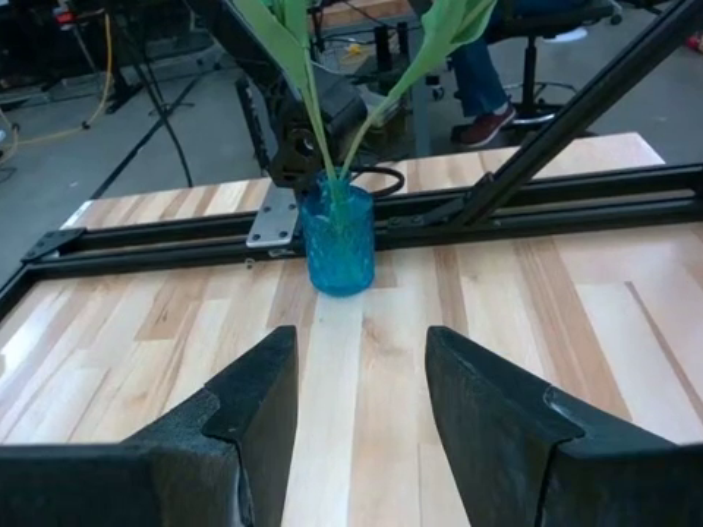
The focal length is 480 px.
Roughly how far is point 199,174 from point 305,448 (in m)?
2.642

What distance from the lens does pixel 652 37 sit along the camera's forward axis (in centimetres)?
36.2

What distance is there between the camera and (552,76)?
9.249 feet

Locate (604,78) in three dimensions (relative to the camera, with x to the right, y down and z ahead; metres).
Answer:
(0.197, -0.145, 0.384)

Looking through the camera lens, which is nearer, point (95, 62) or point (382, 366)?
point (382, 366)

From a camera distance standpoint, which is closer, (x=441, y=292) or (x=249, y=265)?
(x=441, y=292)

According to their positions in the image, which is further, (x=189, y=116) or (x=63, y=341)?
(x=189, y=116)

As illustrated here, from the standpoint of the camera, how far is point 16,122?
4303mm

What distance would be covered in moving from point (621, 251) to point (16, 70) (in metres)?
5.432

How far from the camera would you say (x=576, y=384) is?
1.101ft

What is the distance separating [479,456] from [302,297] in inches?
14.88

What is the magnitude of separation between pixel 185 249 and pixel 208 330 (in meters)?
0.132

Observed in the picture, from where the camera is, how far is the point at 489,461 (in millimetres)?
76

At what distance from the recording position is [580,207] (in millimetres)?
471

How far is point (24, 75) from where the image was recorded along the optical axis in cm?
429.5

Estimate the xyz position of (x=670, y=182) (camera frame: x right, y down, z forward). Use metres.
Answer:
(0.307, -0.079, 0.480)

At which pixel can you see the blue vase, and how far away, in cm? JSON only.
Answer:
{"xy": [339, 243], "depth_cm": 41.6}

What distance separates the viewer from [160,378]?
39.6cm
